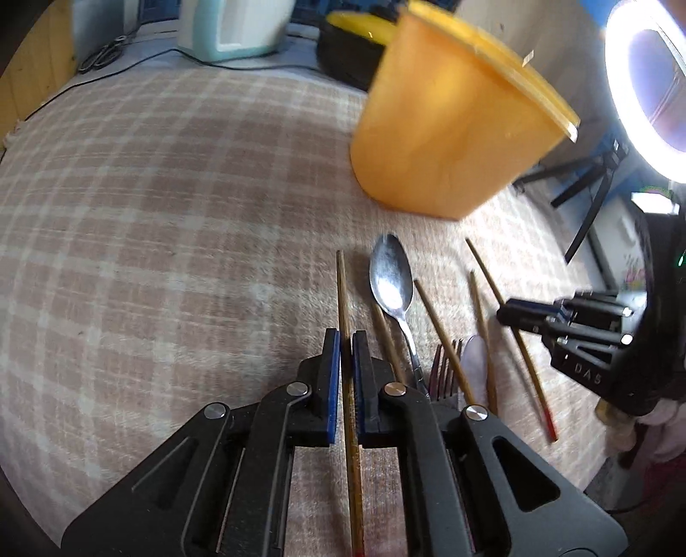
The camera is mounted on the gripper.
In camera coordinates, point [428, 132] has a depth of 0.130 metres.
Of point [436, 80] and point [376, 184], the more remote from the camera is point [376, 184].
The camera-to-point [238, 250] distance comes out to 0.143 metres.
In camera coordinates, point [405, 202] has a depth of 0.191 metres.
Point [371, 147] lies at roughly 0.168 metres from the camera.
